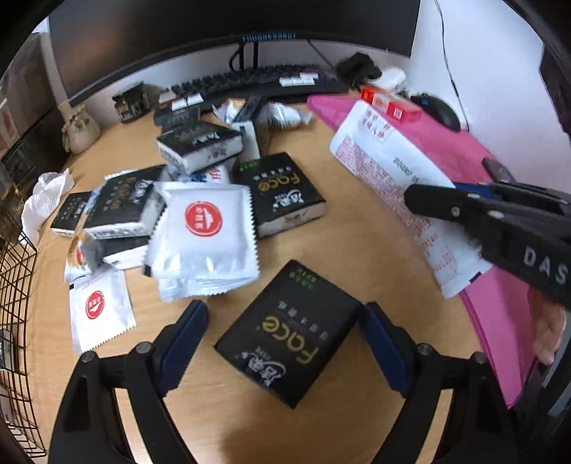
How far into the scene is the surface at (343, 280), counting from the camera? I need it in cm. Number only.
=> 12.8
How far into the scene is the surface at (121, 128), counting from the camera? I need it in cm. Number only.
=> 26.5
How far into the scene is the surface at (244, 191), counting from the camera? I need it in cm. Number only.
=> 13.2
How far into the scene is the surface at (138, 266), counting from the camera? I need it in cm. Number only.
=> 12.9
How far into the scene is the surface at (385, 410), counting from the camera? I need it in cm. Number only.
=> 8.5
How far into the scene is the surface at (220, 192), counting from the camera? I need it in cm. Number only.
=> 12.2
